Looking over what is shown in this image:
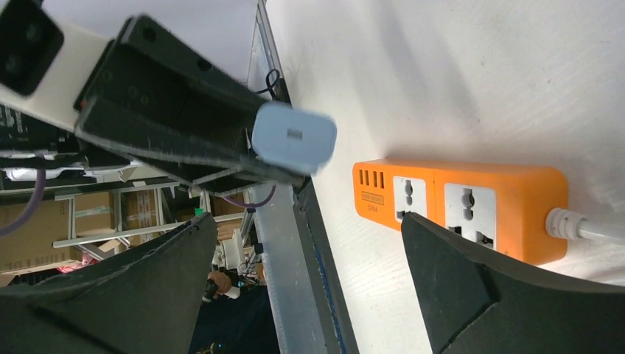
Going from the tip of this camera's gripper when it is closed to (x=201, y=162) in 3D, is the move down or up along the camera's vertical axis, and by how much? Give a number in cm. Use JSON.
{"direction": "up", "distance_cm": 2.8}

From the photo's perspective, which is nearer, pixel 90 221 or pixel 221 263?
pixel 221 263

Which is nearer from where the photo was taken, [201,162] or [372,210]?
[201,162]

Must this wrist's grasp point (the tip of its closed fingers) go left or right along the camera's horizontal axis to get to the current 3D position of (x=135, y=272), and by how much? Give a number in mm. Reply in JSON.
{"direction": "left", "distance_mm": 44}

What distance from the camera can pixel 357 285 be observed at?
0.37 m

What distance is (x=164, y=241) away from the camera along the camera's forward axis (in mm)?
103

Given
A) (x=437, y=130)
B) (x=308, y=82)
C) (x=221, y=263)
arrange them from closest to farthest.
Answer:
(x=437, y=130), (x=308, y=82), (x=221, y=263)

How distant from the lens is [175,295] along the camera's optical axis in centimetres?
10.4

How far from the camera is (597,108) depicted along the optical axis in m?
0.14

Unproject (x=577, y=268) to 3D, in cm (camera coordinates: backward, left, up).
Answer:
(-15.0, -12.6, -4.2)

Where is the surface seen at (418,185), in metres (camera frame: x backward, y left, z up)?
(-0.205, -0.068, -0.004)

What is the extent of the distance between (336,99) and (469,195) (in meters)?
0.23

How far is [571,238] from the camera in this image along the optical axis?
0.14 m

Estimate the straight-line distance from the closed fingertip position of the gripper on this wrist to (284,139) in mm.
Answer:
44

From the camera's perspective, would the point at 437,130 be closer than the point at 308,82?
Yes

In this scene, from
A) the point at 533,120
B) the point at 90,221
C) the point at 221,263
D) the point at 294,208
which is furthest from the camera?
the point at 90,221

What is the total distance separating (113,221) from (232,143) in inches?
117.71

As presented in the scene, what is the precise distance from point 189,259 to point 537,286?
4.10 inches

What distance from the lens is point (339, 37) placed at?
342mm

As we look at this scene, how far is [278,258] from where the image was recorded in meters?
0.73

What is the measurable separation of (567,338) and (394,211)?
0.579 feet

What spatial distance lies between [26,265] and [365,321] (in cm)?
306.9

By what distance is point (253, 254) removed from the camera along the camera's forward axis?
0.98 meters

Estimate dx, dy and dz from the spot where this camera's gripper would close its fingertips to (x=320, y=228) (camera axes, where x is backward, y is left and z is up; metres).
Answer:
(-0.309, -0.013, -0.053)

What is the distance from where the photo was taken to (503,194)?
14.9 centimetres

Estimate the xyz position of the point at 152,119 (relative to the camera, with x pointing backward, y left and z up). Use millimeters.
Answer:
(-200, 101, 38)

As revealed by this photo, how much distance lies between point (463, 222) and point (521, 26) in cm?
10.5
